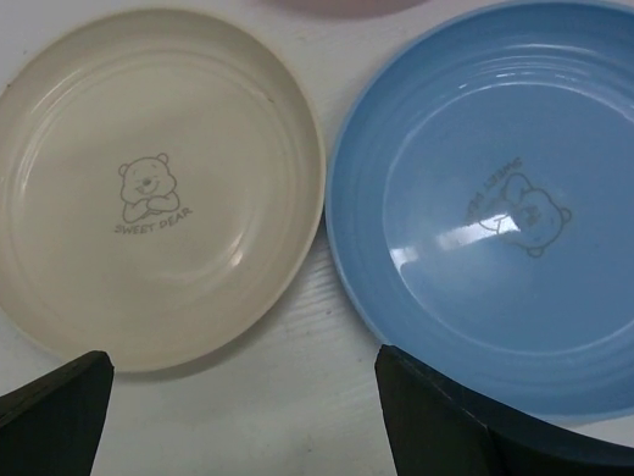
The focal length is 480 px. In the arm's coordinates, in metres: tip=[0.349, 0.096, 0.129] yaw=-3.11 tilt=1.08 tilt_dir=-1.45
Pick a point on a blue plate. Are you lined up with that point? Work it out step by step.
Blue plate: at (485, 214)
Where the gripper would land if it went straight down: (285, 372)
Gap right in the image: about 0.104 m
Gap up in the image: about 0.077 m
Image right, in the arm's axes = (cos(yaw), sin(yaw)) = (cos(-3.11), sin(-3.11)) = (-1.000, -0.032)
Image up, in the arm's axes = (-sin(yaw), cos(yaw)) = (0.032, -1.000)
Move = gap right * image right + gap up * image up = 0.104 * (-1.000, -0.032) + 0.077 * (0.032, -1.000) = (-0.102, -0.080) m
Target = tip + move = (0.349, 0.096) + (-0.102, -0.080) = (0.247, 0.016) m
Distance to move = sqrt((-0.102)^2 + (-0.080)^2) = 0.130 m
Lined up (within 0.02 m)? 0.130 >= 0.02, so no
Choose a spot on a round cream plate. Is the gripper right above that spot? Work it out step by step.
Round cream plate: at (148, 171)
Where the gripper would land if it went straight down: (285, 372)
Gap right in the image: about -0.075 m
Gap up in the image: about 0.114 m
Image right, in the arm's axes = (cos(yaw), sin(yaw)) = (cos(-3.11), sin(-3.11)) = (-1.000, -0.032)
Image up, in the arm's axes = (-sin(yaw), cos(yaw)) = (0.032, -1.000)
Move = gap right * image right + gap up * image up = -0.075 * (-1.000, -0.032) + 0.114 * (0.032, -1.000) = (0.079, -0.112) m
Target = tip + move = (0.349, 0.096) + (0.079, -0.112) = (0.428, -0.016) m
Distance to move = sqrt(0.079^2 + (-0.112)^2) = 0.137 m
Lined up (within 0.02 m)? 0.137 >= 0.02, so no
